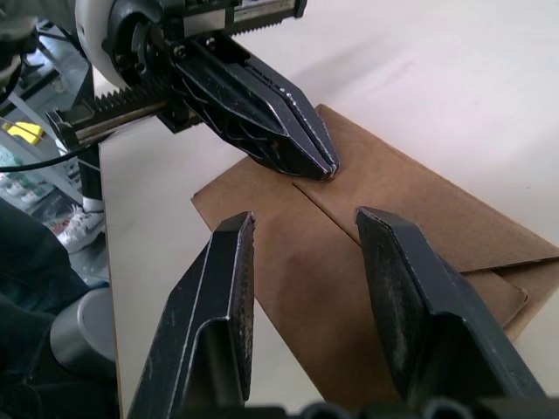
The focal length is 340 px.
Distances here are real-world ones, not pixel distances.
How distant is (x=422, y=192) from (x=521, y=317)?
0.043m

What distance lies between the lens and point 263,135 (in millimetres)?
116

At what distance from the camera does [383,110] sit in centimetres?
20.6

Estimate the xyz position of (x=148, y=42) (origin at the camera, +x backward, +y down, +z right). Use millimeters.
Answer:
(-131, -63, -50)

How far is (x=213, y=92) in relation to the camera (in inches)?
4.71

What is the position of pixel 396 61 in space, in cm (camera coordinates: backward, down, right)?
(-22.5, -9.6, 7.7)

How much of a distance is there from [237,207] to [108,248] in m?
0.149

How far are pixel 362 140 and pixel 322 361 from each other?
8.1cm

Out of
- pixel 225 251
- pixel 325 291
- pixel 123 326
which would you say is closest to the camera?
pixel 225 251

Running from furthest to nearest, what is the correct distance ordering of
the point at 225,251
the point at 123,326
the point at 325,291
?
the point at 123,326 > the point at 325,291 > the point at 225,251

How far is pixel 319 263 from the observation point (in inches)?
4.18

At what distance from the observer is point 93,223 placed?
1185 millimetres

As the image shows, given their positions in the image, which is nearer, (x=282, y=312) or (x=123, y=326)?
(x=282, y=312)

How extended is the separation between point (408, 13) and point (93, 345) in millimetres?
366

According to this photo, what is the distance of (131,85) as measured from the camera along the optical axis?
5.77 inches

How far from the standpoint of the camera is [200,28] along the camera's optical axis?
0.127 metres

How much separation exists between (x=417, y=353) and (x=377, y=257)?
0.026 meters

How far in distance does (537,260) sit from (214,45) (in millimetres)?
127

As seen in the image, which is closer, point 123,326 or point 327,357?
point 327,357

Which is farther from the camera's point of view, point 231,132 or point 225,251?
point 231,132

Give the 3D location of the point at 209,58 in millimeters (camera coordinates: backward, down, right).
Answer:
(-124, -54, -26)

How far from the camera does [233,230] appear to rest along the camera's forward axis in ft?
0.262

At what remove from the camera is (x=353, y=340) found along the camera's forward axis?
0.088 m
